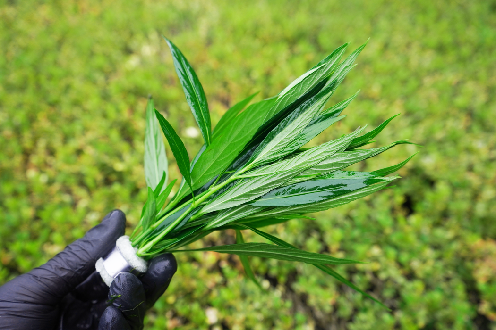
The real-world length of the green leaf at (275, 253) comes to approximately 118 mm.
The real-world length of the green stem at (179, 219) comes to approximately 97 mm.
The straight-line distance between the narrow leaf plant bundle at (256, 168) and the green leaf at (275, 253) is 57 mm.
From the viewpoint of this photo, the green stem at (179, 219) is 214 mm away.
